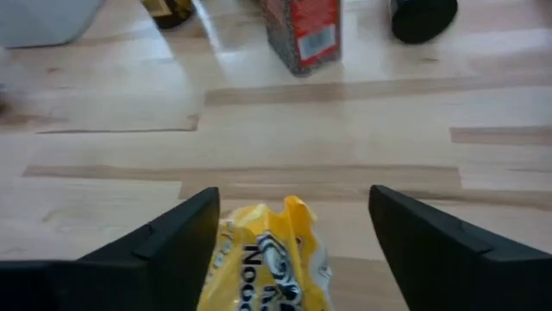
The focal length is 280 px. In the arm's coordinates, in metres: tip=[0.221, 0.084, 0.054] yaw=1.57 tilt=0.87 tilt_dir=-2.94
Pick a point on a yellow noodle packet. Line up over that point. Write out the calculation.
Yellow noodle packet: pixel (272, 254)
Spot straight below the gripper: (303, 203)
Gap right in the picture ≈ -0.012 m
Gap up in the picture ≈ -0.020 m
Picture right, in the arm's axes = (cos(yaw), sin(yaw)) = (cos(1.57), sin(1.57)) = (0.001, 1.000)
Picture up, in the arm's axes = (-sin(yaw), cos(yaw)) = (-1.000, 0.001)
Move = gap right * picture right + gap up * picture up = -0.012 * (0.001, 1.000) + (-0.020) * (-1.000, 0.001) = (0.020, -0.012) m
Goal = tip + move = (0.221, 0.084) + (0.020, -0.012) = (0.241, 0.072) m
Distance to move = sqrt(0.020^2 + (-0.012)^2) = 0.023 m
Already lined up (within 0.02 m)? 0.023 >= 0.02, so no
